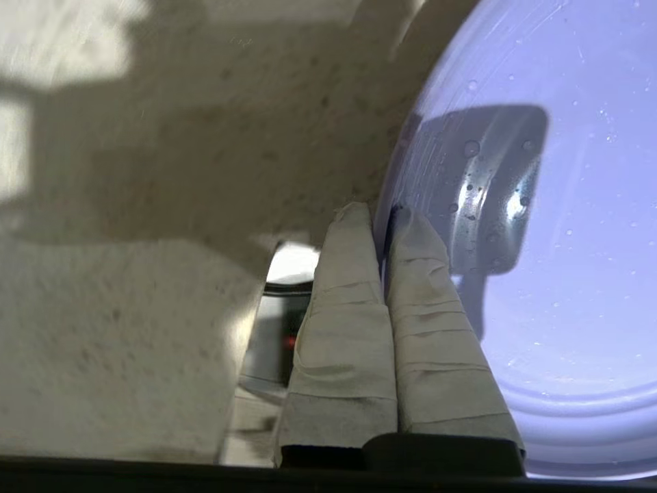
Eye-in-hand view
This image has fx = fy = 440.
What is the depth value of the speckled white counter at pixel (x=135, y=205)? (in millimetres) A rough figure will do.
362 millimeters.

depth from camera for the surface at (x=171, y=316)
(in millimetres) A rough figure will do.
404 millimeters.

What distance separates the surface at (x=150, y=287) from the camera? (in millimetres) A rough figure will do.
395 millimeters.

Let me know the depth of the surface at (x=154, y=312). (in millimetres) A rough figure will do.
405 millimeters.

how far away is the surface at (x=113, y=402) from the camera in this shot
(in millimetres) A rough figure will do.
455 millimeters.

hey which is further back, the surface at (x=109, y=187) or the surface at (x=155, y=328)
The surface at (x=155, y=328).

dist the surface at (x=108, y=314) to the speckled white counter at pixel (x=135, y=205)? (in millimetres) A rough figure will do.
117 millimeters.

